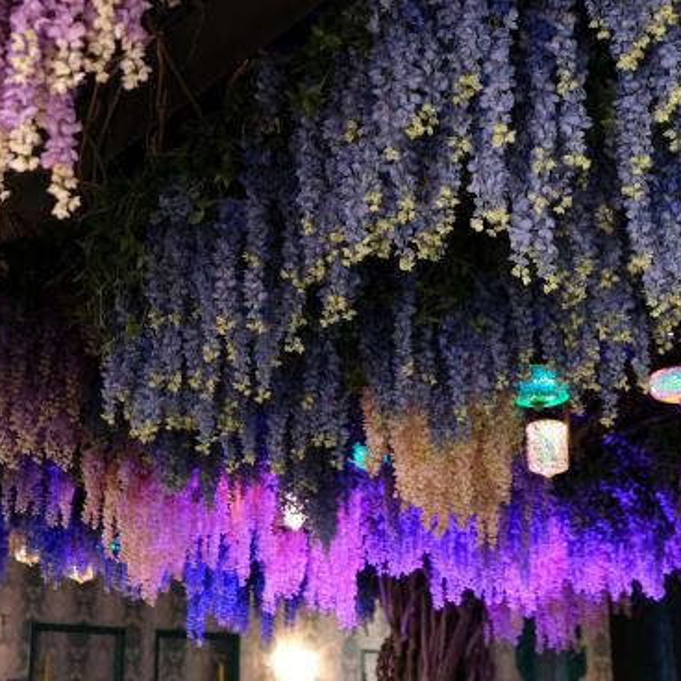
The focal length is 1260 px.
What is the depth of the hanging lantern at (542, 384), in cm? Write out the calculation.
Edges: (515, 388), (569, 388)
Real span ≈ 25.7 cm
Span in pixels = 569 - 515 = 54 px
Distance = focal length × real span / span in pixels = 1260 × 25.7 / 54 = 599.7 cm
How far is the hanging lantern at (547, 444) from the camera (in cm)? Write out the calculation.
Edges: (547, 417), (547, 478)
Real span ≈ 33.3 cm
Span in pixels = 478 - 417 = 61 px
Distance = focal length × real span / span in pixels = 1260 × 33.3 / 61 = 687.8 cm
